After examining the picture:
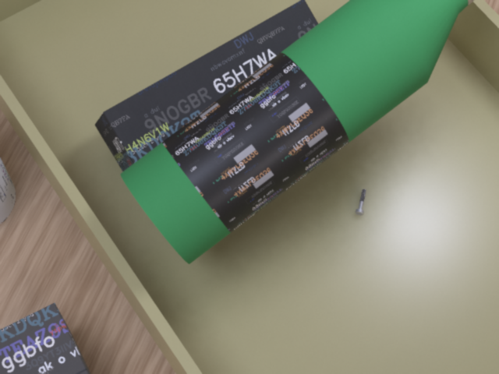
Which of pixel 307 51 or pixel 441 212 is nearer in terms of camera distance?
pixel 307 51

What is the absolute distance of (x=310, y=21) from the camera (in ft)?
2.650

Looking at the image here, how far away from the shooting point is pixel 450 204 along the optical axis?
0.829m

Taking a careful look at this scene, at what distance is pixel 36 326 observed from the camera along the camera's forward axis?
70.5cm

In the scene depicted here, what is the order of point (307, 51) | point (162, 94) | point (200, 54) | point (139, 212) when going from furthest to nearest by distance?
point (200, 54), point (139, 212), point (162, 94), point (307, 51)

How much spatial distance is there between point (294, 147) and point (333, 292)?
0.158 m

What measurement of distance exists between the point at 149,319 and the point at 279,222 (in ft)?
0.527

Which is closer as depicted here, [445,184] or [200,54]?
[445,184]

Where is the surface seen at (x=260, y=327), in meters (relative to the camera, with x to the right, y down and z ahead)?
(0.009, 0.116, 0.779)

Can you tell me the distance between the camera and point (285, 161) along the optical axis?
69.7 cm

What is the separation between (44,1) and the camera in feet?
3.017

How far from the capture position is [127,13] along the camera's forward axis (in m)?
0.914

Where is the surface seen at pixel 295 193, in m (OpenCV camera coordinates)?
(0.040, 0.006, 0.832)

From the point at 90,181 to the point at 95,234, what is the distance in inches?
4.35

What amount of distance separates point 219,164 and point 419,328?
23.0 cm

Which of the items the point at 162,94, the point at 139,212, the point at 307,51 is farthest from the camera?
the point at 139,212

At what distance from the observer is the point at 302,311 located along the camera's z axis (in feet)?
2.576

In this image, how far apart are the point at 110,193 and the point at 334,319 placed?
22.4 cm

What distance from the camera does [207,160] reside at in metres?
0.688

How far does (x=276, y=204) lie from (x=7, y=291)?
24.1 centimetres

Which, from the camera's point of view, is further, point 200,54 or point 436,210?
point 200,54

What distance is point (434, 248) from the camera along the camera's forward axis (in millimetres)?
811

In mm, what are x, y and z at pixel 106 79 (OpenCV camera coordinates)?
(-134, -101, 882)
